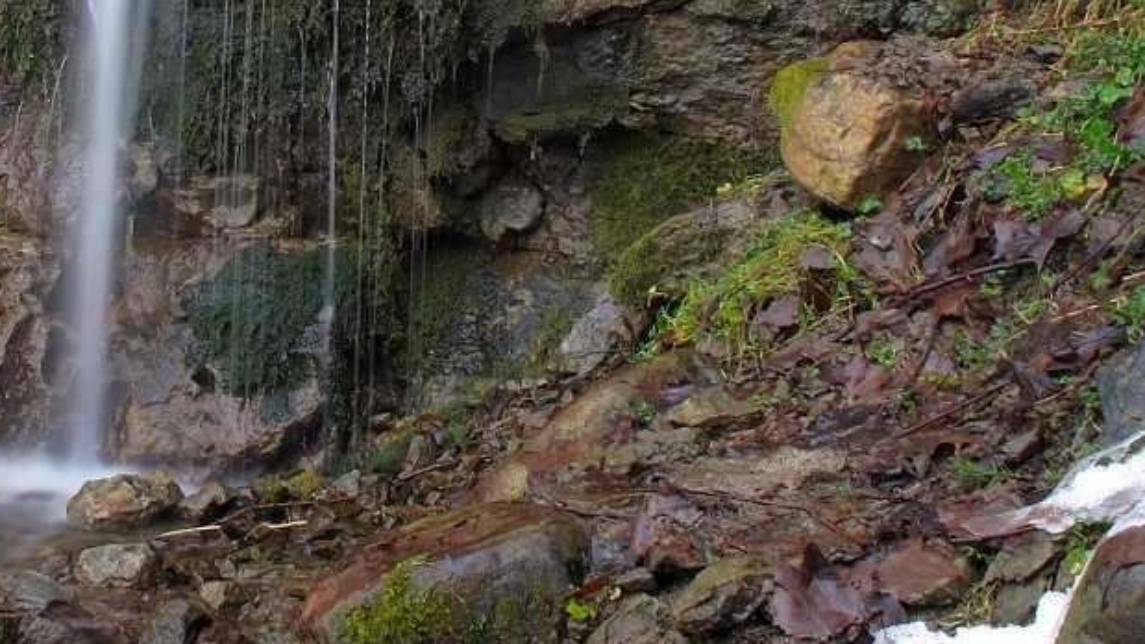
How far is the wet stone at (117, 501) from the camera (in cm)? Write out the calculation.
Edge pixels: (66, 502), (181, 502)
Real size ≈ 35.9 cm
Size in the image = 181 - 66 = 115 px
Focal length ≈ 1440 px
Distance = focal length · real size / size in the image = 1440 · 35.9 / 115 = 449.5 cm
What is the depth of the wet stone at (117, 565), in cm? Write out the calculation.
Edge pixels: (73, 565), (159, 565)
Real size ≈ 23.4 cm
Size in the image = 159 - 73 = 86 px
Distance = focal length · real size / size in the image = 1440 · 23.4 / 86 = 391.8 cm
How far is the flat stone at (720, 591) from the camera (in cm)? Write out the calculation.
Edge pixels: (684, 634), (764, 559)
Real size ≈ 20.8 cm
Size in the image = √((764 - 684)² + (634 - 559)²) = 110 px
Distance = focal length · real size / size in the image = 1440 · 20.8 / 110 = 272.3 cm
